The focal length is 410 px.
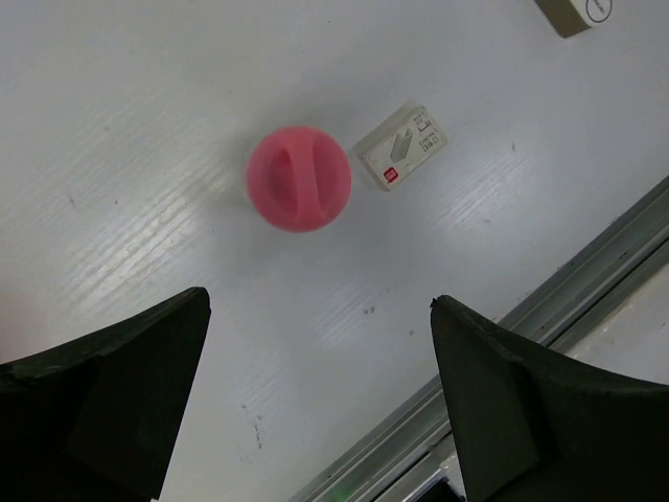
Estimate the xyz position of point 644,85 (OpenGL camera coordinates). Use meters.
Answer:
(0.245, 0.134, -0.321)

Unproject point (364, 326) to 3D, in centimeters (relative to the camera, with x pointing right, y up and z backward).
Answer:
(2.2, -5.5, -31.2)

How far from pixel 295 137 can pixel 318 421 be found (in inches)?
9.56

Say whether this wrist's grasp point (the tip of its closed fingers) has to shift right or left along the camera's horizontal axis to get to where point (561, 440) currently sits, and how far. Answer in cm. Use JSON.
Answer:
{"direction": "right", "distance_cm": 4.2}

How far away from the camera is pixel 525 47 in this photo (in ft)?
0.966

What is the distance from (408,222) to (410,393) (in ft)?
0.459

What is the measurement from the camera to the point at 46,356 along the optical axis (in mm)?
86

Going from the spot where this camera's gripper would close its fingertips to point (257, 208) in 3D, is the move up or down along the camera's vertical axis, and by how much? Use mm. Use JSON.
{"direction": "up", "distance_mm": 34}

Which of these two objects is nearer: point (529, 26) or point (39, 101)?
point (39, 101)

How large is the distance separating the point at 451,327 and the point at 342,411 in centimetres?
22.5

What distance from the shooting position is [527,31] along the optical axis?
29.3 cm

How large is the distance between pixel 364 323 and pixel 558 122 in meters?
0.214

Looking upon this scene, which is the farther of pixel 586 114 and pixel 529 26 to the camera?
pixel 586 114

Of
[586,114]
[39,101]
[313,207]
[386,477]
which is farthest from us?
[386,477]

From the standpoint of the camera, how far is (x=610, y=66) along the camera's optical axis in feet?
1.022

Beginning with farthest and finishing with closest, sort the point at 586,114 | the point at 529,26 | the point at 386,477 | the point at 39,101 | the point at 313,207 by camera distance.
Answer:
the point at 386,477, the point at 586,114, the point at 529,26, the point at 39,101, the point at 313,207

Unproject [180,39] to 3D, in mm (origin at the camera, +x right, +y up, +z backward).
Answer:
(-94, 131, -248)

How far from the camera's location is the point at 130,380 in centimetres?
9.5

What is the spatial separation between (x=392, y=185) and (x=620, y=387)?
0.748 ft

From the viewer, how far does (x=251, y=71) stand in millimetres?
260

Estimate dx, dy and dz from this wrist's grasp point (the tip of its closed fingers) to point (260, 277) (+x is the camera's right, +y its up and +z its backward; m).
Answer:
(-0.045, 0.001, -0.138)

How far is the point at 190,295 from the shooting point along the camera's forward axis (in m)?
0.137

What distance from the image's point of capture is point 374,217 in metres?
0.296

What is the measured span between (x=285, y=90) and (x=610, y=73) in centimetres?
25.1

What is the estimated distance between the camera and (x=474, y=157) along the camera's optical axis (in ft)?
0.994

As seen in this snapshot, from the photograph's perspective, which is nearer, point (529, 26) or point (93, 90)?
point (93, 90)

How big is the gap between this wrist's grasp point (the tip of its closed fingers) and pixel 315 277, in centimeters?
14.6
